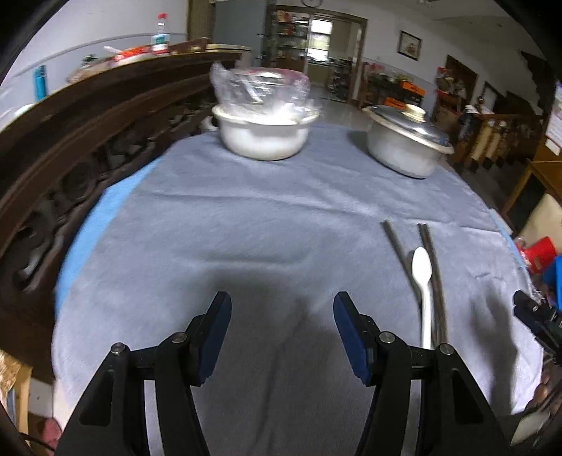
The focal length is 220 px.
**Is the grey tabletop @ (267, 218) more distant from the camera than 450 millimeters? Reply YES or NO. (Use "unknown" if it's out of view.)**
NO

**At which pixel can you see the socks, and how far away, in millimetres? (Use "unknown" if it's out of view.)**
unknown

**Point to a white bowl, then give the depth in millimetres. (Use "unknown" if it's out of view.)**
(263, 137), 303 millimeters

